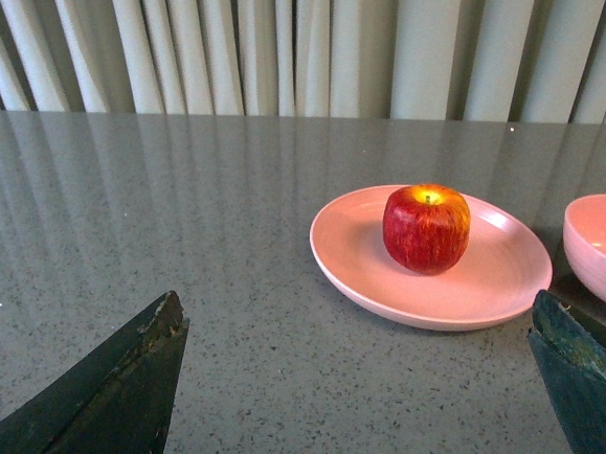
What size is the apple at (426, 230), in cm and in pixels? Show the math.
Actual span ≈ 7.2 cm
Edges: (426, 184), (426, 274)
Span in pixels = 274 - 184 = 90 px
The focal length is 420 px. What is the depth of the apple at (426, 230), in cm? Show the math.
Depth = focal length · actual span / span in pixels = 420 · 7.2 / 90 = 33.6 cm
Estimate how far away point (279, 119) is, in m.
0.72
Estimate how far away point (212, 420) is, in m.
0.24
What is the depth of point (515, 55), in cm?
67.3
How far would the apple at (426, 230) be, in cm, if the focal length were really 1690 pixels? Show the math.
Depth = focal length · actual span / span in pixels = 1690 · 7.2 / 90 = 135.2 cm
